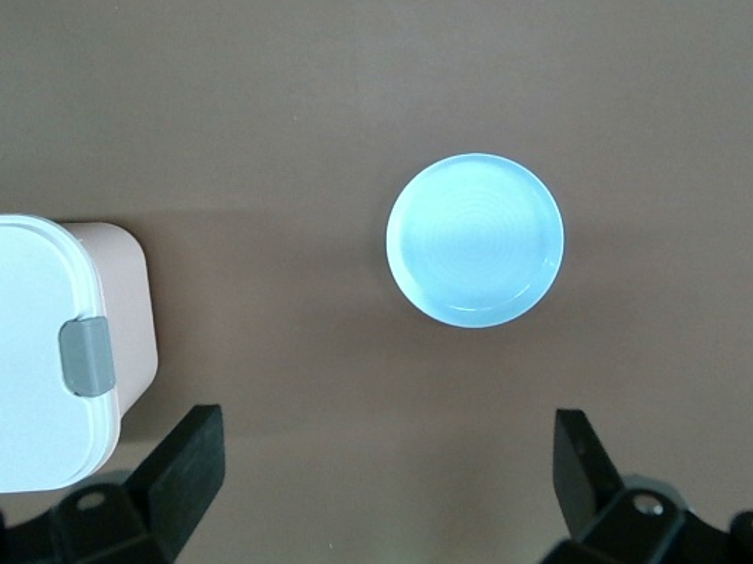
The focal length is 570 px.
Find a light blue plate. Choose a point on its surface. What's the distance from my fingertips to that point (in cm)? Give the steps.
Where the fingertips would meet: pixel (394, 422), depth: about 16.4 cm
Light blue plate: pixel (475, 239), depth: about 60.1 cm
Ahead = object depth - fingertip depth = 60.1 - 16.4 = 43.7 cm
Right of the fingertips: about 5.7 cm
Down from the fingertips: about -3.5 cm
Straight-line distance = sqrt(ahead^2 + right^2 + down^2) = sqrt(43.7^2 + 5.7^2 + (-3.5)^2) = 44.2 cm
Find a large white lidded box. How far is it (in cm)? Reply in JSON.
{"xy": [26, 346], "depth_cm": 45.7}
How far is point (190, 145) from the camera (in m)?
0.59
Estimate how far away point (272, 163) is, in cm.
59.7
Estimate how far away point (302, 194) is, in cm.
60.1
